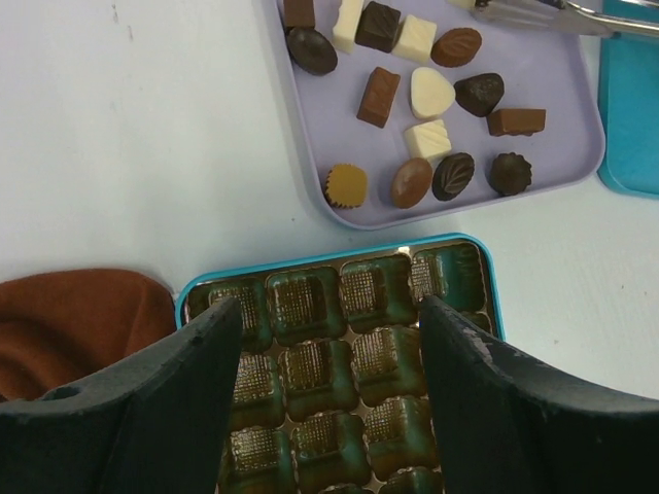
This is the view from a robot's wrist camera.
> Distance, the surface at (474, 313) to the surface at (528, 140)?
15.0 cm
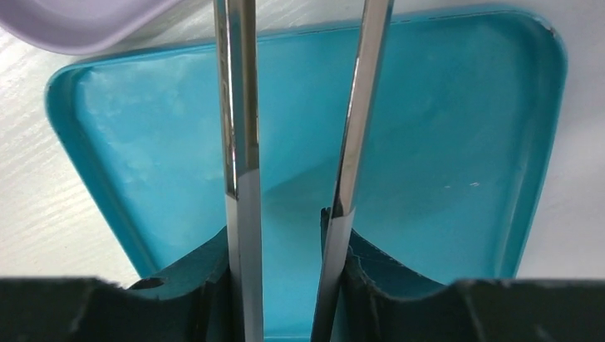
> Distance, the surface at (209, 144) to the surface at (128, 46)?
4.7 cm
